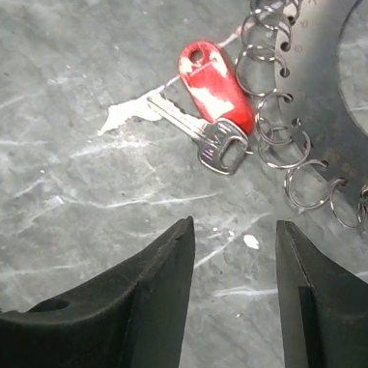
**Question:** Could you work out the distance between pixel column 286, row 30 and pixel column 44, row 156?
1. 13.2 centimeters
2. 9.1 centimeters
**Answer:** 1. 13.2 centimeters

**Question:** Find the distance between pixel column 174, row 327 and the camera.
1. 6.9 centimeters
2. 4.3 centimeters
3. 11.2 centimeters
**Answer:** 3. 11.2 centimeters

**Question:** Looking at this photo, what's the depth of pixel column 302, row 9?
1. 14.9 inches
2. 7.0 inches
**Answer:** 2. 7.0 inches

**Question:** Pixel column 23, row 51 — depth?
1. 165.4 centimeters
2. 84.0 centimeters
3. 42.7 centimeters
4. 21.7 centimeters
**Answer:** 4. 21.7 centimeters

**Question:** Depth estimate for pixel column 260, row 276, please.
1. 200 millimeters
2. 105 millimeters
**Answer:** 1. 200 millimeters

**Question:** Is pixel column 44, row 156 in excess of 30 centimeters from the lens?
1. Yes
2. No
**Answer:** 2. No

